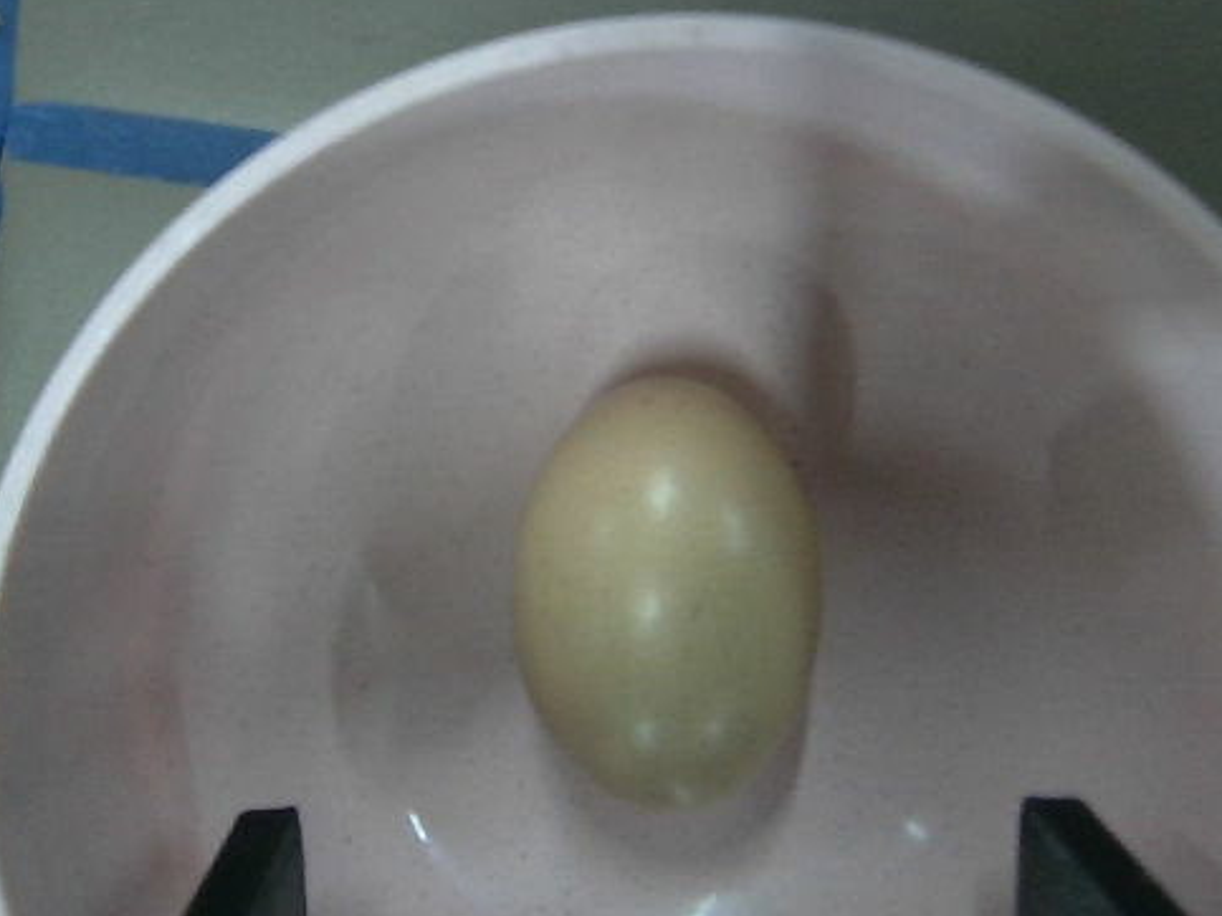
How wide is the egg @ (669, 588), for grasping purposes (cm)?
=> It's about 4 cm across.
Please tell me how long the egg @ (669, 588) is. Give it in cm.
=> I'd say 6 cm.
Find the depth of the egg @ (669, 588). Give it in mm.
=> Roughly 151 mm from the viewpoint.
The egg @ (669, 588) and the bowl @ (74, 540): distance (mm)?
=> About 72 mm, straight-line.
